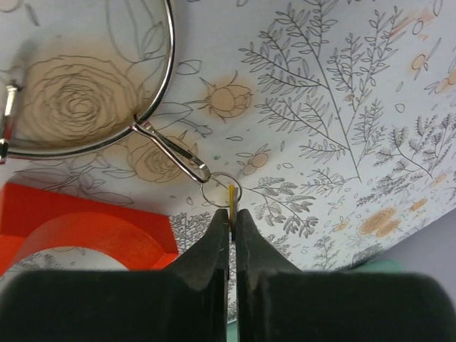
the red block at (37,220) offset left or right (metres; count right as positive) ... -0.072
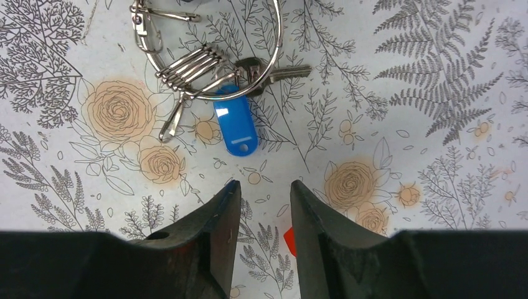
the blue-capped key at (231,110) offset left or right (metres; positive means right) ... -0.022
